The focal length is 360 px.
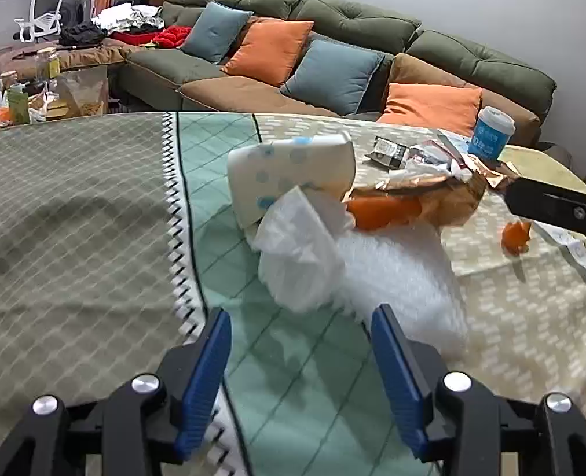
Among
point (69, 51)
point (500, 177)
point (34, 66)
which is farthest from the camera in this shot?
point (69, 51)

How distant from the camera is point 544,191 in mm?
139

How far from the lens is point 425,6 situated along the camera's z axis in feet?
4.598

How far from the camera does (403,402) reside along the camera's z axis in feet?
0.261

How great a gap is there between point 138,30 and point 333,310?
2.717 meters

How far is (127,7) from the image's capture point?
2176 mm

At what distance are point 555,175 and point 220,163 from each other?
0.573 m

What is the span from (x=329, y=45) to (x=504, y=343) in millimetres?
1598

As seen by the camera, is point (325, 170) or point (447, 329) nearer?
point (447, 329)

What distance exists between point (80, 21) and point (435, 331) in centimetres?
434.8

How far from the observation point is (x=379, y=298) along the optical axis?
16.7 centimetres

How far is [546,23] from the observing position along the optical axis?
1.058 meters

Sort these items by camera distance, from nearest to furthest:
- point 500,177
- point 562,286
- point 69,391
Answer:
point 69,391 → point 562,286 → point 500,177

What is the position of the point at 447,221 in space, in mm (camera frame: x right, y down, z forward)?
(98, -10, 211)

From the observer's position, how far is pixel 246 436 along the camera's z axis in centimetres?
12.6

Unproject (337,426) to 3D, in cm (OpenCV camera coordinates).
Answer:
(1.9, 8.2, 13.8)

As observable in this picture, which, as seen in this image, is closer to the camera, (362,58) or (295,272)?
(295,272)

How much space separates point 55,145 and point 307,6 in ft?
6.078

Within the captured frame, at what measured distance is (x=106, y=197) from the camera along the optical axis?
0.208 m

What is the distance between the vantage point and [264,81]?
162.8 centimetres

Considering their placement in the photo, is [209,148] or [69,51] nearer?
[209,148]

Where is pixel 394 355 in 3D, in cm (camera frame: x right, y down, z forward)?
(2.7, 3.2, 9.0)

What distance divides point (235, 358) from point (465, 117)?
1.306 m
